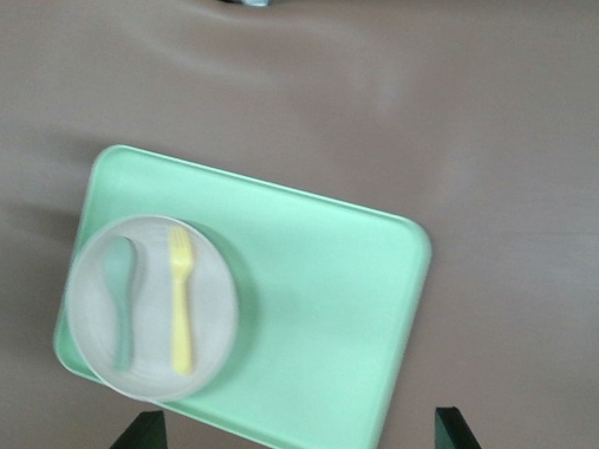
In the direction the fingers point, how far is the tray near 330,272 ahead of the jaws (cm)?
31.0 centimeters.
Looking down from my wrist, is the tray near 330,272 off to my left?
No.
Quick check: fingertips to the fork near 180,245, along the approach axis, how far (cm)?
32.2 centimeters.
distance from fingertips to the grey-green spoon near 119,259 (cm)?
38.2 centimeters.
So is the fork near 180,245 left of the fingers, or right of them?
Left.
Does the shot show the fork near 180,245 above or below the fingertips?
Above.
